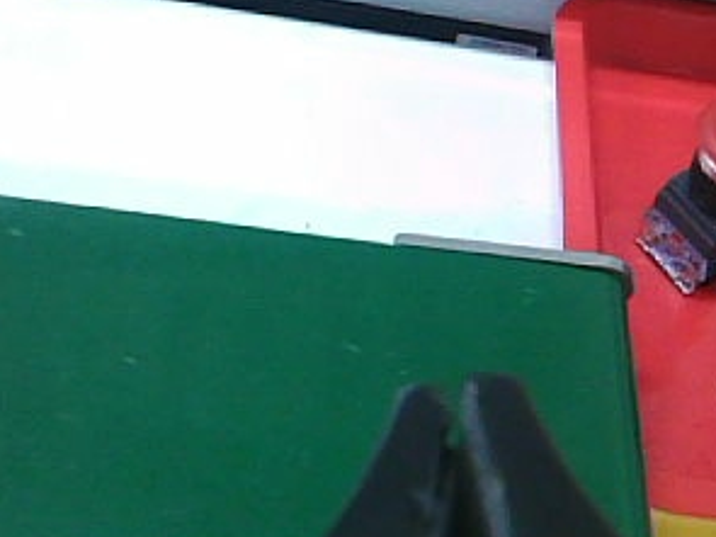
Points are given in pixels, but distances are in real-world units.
spatial distance the point at [637, 142] to the point at [275, 202]:
16.5 cm
the point at [275, 202] camera depth:
47.1 cm
the point at [663, 319] distance from viewpoint:
45.9 cm
depth of the point at [151, 324]:
35.3 cm
the point at [115, 336] ↔ the point at [663, 319] distance:
21.7 cm
the point at [469, 69] camera depth:
53.2 cm
